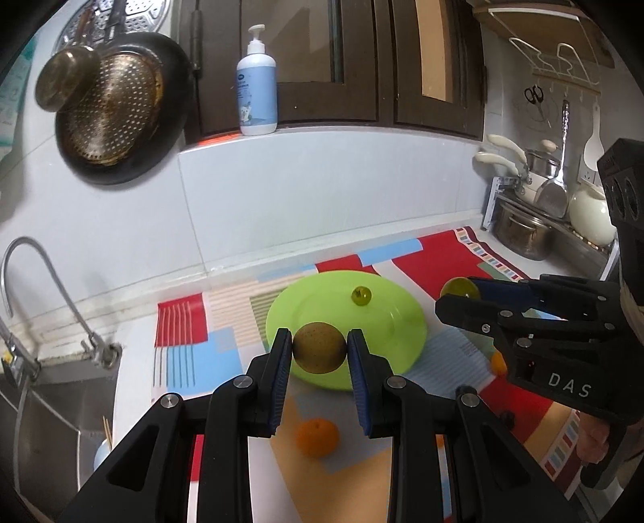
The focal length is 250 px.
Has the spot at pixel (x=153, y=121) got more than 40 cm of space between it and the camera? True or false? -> False
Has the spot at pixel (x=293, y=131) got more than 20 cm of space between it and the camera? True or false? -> True
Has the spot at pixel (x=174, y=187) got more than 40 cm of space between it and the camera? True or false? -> False
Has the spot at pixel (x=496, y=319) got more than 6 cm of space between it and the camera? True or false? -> True
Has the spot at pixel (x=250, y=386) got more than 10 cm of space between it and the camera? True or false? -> False
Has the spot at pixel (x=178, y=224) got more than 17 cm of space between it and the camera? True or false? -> True
